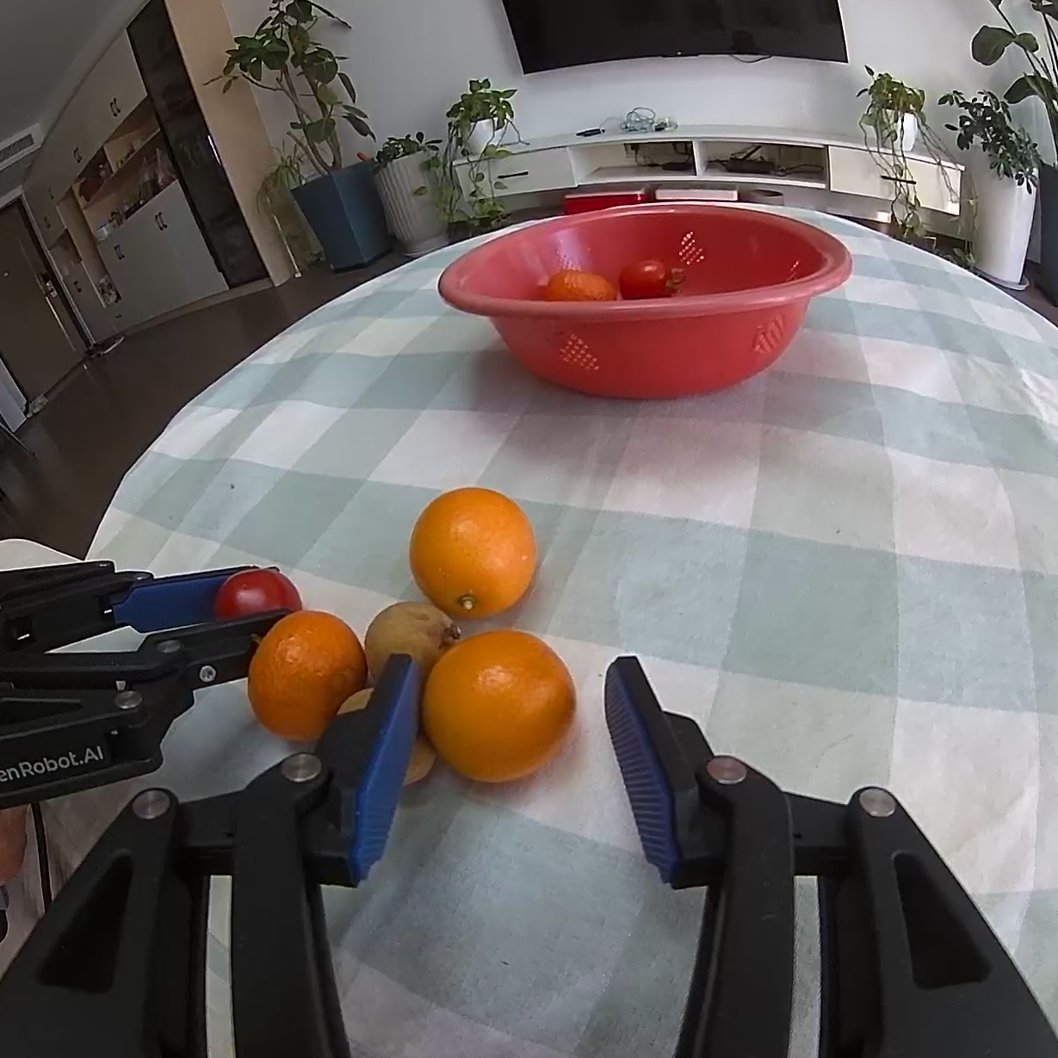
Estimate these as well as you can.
If the camera moved only as far as the tomato near (253, 590) is away, would it still fall short of the orange fruit near (498, 698)?
(A) yes (B) no
=> B
If something were placed exactly halfway between the smaller orange near (306, 667) and the orange fruit near (498, 698), would it appear to the right of the smaller orange near (306, 667)?
(A) yes (B) no
=> A
If only the right half of the picture were blacked out, would the tomato near (253, 590) be mostly blacked out too?
(A) no (B) yes
=> A
Starting from the middle of the photo, should the arm slide left or right to touch the red bowl near (756, 267)?
(A) left (B) right
=> B
If the camera had to dodge the red bowl near (756, 267), which way should it dodge, left or right?
(A) left (B) right
=> A
If the goal is to get the smaller orange near (306, 667) farther from the photo's vertical midline, should I tap its right or left side?
(A) left (B) right
=> B
